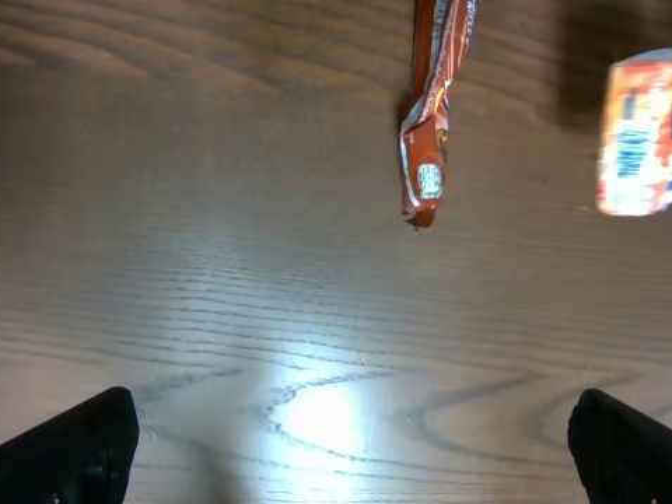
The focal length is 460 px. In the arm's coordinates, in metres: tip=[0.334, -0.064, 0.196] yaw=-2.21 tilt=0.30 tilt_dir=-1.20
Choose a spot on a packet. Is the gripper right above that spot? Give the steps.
Packet: at (648, 167)
Going straight down, the gripper lands at: (299, 241)
Offset right in the image ≈ 0.167 m
Offset up in the image ≈ 0.050 m
Image right, in the arm's axes = (cos(yaw), sin(yaw)) = (cos(-2.21), sin(-2.21)) = (-0.597, -0.803)
Image up, in the arm's axes = (-sin(yaw), cos(yaw)) = (0.803, -0.597)
Move = offset right * image right + offset up * image up = 0.167 * (-0.597, -0.803) + 0.050 * (0.803, -0.597) = (-0.060, -0.164) m
Target = tip + move = (0.334, -0.064) + (-0.060, -0.164) = (0.274, -0.228) m
Length of the move = sqrt((-0.060)^2 + (-0.164)^2) = 0.175 m
Lined up (within 0.02 m)? 0.175 >= 0.02, so no
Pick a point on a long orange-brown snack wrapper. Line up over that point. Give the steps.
Long orange-brown snack wrapper: at (437, 72)
Going straight down, the gripper lands at: (299, 241)
Offset right in the image ≈ 0.074 m
Offset up in the image ≈ 0.100 m
Image right, in the arm's axes = (cos(yaw), sin(yaw)) = (cos(-2.21), sin(-2.21)) = (-0.597, -0.803)
Image up, in the arm's axes = (-sin(yaw), cos(yaw)) = (0.803, -0.597)
Move = offset right * image right + offset up * image up = 0.074 * (-0.597, -0.803) + 0.100 * (0.803, -0.597) = (0.036, -0.119) m
Target = tip + move = (0.334, -0.064) + (0.036, -0.119) = (0.370, -0.183) m
Length of the move = sqrt(0.036^2 + (-0.119)^2) = 0.124 m
Lined up before moving (within 0.02 m)? 0.124 >= 0.02, so no
